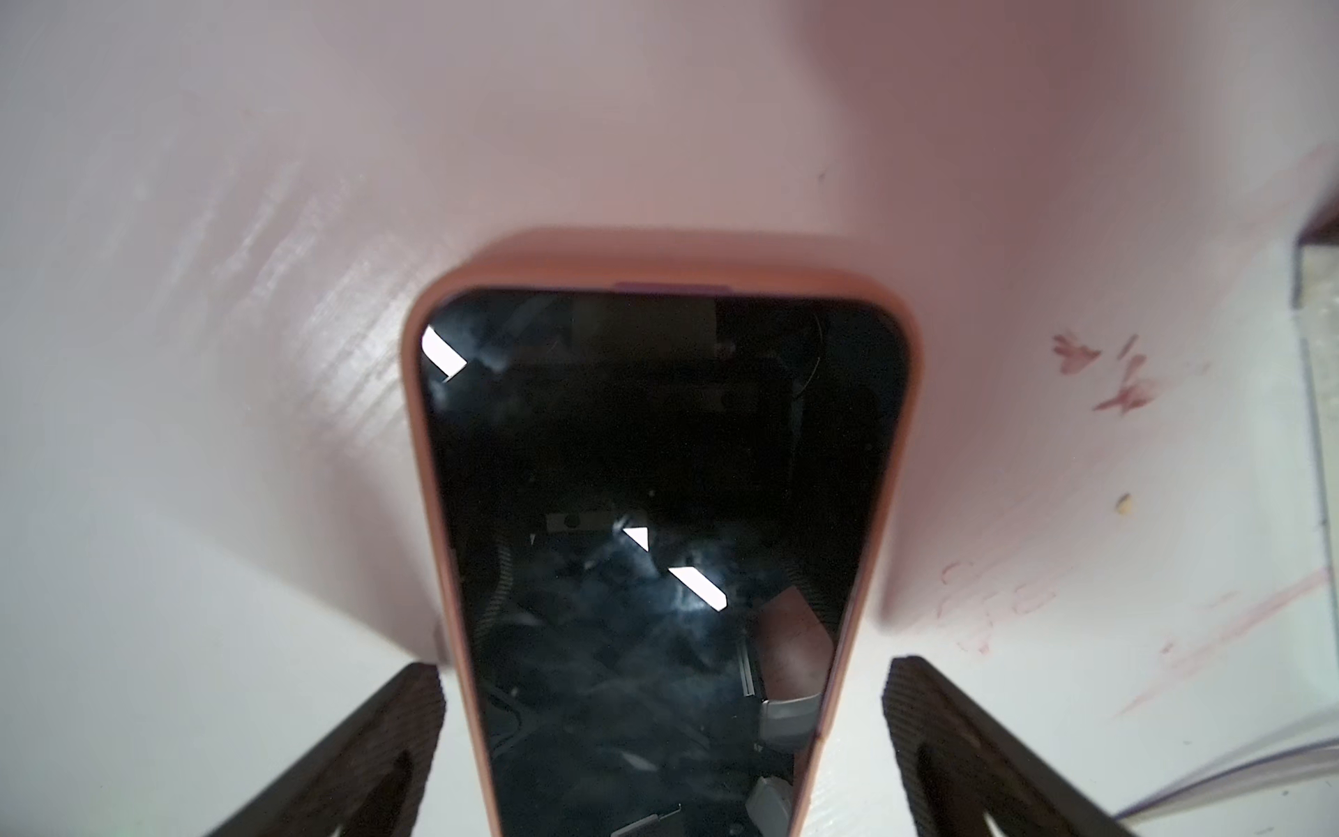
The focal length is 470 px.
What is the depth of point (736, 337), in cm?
7.4
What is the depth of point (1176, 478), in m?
0.092
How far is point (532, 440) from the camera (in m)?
0.077
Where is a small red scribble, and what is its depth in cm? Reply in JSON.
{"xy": [1071, 350], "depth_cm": 8.0}
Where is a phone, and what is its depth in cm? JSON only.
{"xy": [657, 423], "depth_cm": 7.8}
